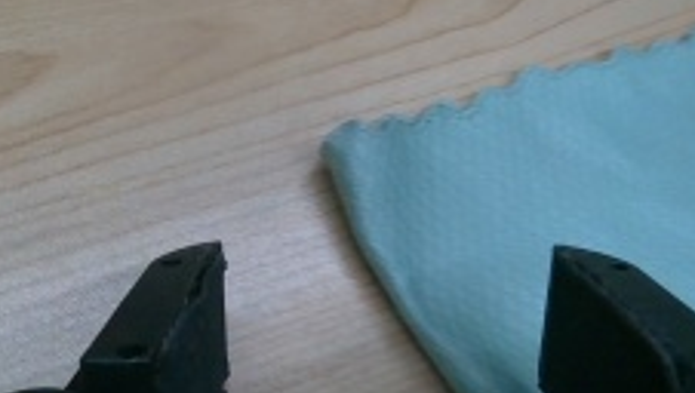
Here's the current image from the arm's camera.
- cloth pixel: (656, 198)
